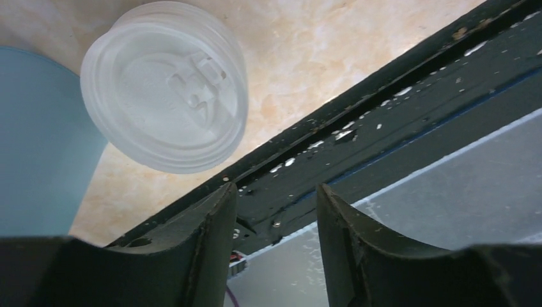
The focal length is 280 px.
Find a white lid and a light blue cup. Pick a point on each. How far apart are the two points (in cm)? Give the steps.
White lid: pixel (164, 75), depth ≈ 15.2 cm
Light blue cup: pixel (53, 143), depth ≈ 16.5 cm
Difference across the image ≈ 8.2 cm
Depth difference = 16.5 - 15.2 = 1.3 cm
Straight-line distance = √(difference across the image² + depth difference²) = √(8.2² + 1.3²) = 8.3 cm
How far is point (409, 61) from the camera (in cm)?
23.2
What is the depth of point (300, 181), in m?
0.307
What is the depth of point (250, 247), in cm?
37.7
